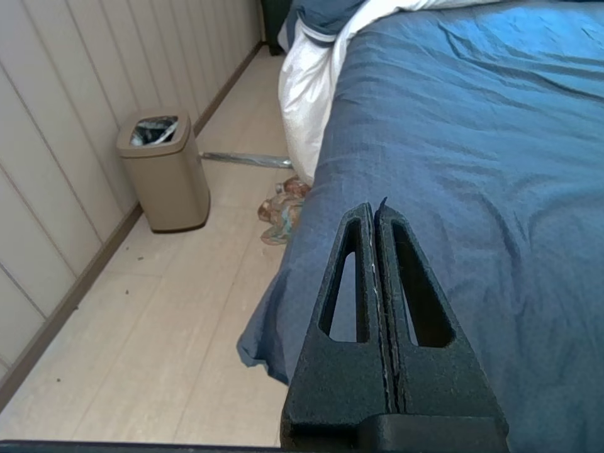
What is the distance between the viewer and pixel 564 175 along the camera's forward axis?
1.269ft

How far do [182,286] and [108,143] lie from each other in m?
0.39

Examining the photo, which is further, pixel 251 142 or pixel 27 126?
pixel 251 142

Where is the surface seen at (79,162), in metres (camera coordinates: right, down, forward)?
(-0.481, -0.138, 0.923)

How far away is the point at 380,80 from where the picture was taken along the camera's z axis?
555mm

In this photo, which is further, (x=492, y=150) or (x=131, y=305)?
(x=131, y=305)

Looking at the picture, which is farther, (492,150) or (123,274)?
(123,274)

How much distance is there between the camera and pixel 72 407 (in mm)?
773

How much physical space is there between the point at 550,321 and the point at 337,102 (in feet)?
1.28

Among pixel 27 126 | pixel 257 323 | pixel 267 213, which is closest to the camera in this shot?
pixel 257 323

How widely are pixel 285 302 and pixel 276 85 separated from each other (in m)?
1.44

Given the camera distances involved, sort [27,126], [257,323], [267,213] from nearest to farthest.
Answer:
[257,323]
[27,126]
[267,213]

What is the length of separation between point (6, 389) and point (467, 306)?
86.9cm

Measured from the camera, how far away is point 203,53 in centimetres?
141.4

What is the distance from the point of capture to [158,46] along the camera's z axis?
1170 mm

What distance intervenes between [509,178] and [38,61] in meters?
0.86

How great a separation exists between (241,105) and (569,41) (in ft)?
3.74

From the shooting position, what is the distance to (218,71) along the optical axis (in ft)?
5.05

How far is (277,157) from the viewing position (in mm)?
1280

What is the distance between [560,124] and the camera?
1.492ft

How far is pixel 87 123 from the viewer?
94.1cm

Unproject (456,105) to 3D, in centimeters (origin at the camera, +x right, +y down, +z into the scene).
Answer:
(19.1, -15.0, 49.1)

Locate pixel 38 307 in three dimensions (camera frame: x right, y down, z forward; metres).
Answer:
(-0.524, 0.162, 0.846)
